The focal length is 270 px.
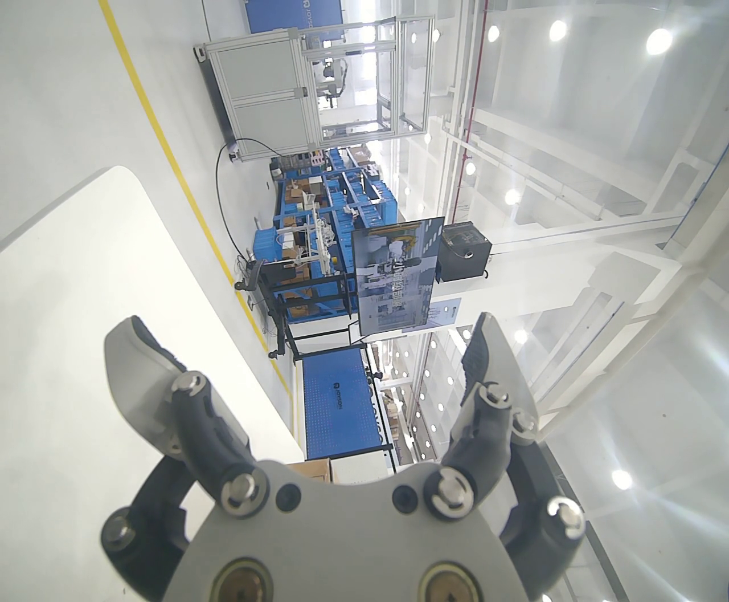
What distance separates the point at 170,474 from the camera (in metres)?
0.079

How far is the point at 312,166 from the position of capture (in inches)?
200.65

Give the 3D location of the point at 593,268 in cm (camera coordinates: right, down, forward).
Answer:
(365.0, -55.3, 388.3)

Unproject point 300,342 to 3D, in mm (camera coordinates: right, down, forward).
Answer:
(-717, 550, 4069)

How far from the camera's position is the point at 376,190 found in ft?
14.039

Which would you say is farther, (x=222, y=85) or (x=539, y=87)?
(x=539, y=87)

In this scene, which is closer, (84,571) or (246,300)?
(84,571)

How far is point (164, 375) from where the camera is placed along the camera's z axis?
8.8cm

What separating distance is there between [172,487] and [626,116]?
5.057 metres

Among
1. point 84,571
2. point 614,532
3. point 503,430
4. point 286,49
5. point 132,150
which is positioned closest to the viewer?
point 503,430

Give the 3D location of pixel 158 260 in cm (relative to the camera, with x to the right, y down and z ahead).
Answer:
(-22.3, -5.3, 31.3)

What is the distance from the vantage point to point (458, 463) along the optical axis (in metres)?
0.066

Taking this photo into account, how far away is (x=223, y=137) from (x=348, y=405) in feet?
10.997

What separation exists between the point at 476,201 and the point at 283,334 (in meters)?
4.340

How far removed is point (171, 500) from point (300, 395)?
13.160 ft

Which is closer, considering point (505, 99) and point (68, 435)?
point (68, 435)

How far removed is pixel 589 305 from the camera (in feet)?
12.968

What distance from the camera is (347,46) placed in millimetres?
2517

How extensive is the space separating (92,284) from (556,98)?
5.419 meters

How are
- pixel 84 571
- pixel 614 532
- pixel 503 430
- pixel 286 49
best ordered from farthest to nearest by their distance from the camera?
pixel 614 532, pixel 286 49, pixel 84 571, pixel 503 430

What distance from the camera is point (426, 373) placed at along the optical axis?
21.188 ft

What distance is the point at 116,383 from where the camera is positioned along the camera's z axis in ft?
0.266

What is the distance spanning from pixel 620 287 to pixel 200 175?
5332 mm
